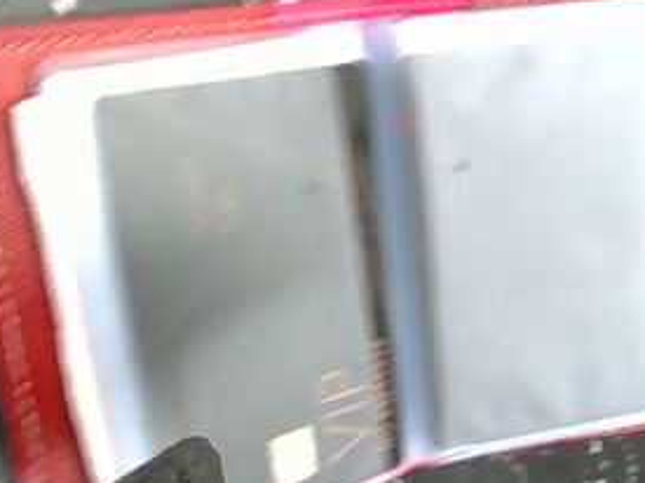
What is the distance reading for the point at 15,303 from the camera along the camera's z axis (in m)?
0.177

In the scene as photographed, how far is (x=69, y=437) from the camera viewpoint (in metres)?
0.182

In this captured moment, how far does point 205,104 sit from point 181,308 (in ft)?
0.118

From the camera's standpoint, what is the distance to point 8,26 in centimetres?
17.1

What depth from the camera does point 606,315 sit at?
215 millimetres

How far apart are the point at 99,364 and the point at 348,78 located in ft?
0.226

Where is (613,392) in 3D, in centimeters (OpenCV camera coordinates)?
(6.6, 3.4, 22.1)

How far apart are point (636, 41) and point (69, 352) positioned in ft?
0.407

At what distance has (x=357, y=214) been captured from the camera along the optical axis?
19.9cm

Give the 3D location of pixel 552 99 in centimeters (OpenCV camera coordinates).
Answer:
(4.6, -2.8, 20.2)

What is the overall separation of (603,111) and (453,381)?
0.064 meters

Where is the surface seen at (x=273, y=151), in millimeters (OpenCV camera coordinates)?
(-8, -16, 189)

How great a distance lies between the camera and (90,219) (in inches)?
6.91

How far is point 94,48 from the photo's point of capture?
0.176 metres

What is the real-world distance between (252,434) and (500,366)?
0.181 ft

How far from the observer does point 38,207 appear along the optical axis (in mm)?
173

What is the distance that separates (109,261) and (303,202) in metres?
0.038

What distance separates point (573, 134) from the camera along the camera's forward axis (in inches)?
8.05
